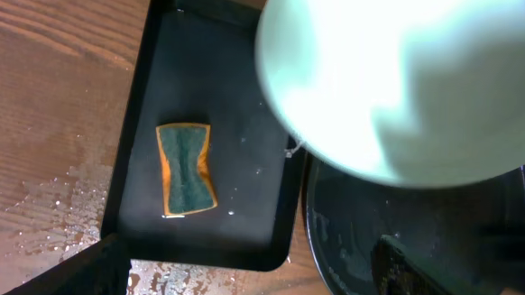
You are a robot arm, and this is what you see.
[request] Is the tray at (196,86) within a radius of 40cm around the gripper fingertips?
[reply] Yes
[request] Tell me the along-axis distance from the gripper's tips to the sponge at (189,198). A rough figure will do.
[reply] 17cm
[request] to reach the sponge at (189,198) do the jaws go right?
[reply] No
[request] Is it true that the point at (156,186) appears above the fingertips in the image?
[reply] Yes
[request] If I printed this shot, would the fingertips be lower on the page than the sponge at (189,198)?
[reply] Yes
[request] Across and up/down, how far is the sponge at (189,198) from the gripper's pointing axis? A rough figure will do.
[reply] 6cm to the left; 11cm down
